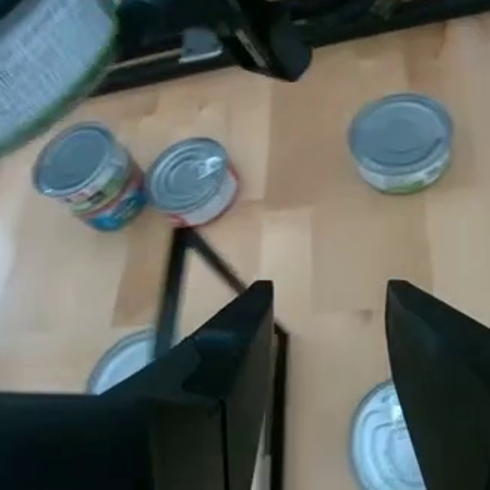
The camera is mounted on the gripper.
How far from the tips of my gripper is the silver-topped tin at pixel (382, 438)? The distance from the fingertips to the silver-topped tin at pixel (382, 438) is 225 millimeters.
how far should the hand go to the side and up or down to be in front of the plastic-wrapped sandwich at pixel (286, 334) There isn't a plastic-wrapped sandwich in this view.
